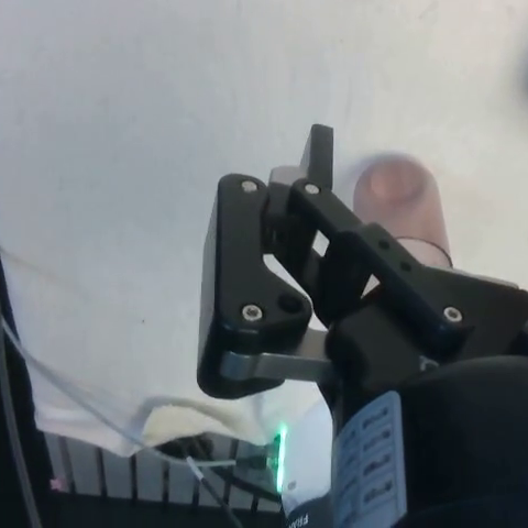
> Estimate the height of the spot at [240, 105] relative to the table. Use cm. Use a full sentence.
The spot at [240, 105] is 0.0 centimeters above the table.
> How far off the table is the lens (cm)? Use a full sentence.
The lens's height over the table is 41.4 centimeters.
